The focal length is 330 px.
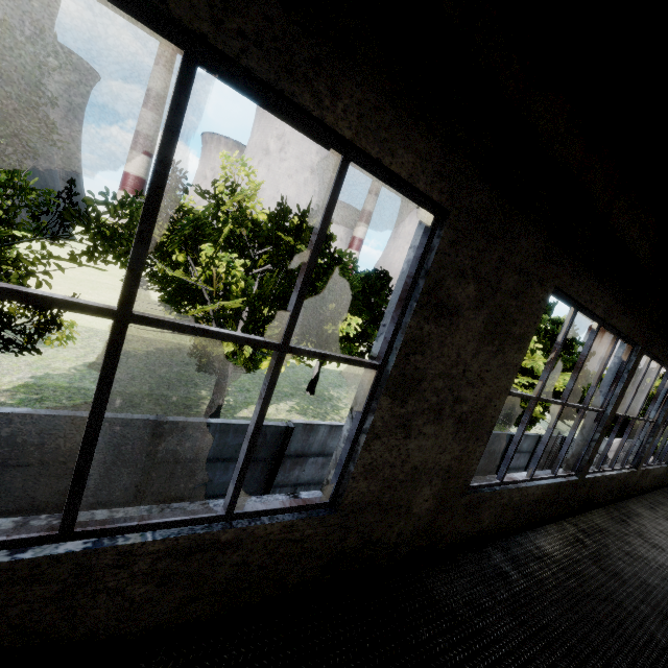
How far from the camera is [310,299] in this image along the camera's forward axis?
453 inches

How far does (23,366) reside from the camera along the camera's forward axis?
13797mm

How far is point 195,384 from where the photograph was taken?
1789cm

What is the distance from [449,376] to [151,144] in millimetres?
76952

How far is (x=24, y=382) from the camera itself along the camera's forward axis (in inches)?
502

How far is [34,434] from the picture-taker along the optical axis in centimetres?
546

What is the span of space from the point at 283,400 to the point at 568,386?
54.7ft

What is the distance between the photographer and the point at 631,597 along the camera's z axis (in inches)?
187

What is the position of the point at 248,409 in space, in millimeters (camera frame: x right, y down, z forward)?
(-4362, 3880, 17125)

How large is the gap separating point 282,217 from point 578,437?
35.0 feet

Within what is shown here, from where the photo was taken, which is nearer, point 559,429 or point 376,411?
point 376,411

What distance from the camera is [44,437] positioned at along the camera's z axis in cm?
554

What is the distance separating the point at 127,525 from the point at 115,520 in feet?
0.27

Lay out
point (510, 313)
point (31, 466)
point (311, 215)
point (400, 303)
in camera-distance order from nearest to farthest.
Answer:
1. point (400, 303)
2. point (510, 313)
3. point (31, 466)
4. point (311, 215)

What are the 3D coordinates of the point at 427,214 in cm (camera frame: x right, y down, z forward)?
(73, -93, 261)

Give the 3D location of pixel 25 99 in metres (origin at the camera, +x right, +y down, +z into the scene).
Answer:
(-6.89, -5.23, 7.46)

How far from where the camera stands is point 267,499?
275 cm

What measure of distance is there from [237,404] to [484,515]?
1464cm

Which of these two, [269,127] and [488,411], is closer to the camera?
[488,411]

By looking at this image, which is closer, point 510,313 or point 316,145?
point 510,313

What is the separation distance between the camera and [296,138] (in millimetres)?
68062

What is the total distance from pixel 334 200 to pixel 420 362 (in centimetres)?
152

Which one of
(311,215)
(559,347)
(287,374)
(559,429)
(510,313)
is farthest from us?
(559,429)
